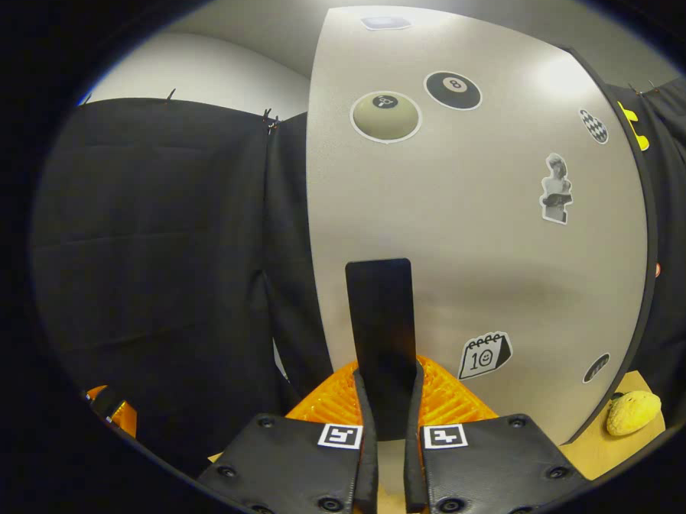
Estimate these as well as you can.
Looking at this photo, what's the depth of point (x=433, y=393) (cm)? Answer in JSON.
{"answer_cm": 8.8}
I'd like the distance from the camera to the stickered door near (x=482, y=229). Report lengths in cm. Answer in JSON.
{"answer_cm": 13.4}
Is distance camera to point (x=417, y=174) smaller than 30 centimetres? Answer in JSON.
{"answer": true}
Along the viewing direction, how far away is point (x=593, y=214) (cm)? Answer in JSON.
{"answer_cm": 12.5}
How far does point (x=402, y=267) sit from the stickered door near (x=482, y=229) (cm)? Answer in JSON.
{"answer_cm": 6.9}
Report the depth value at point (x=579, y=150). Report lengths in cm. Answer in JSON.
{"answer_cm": 12.1}
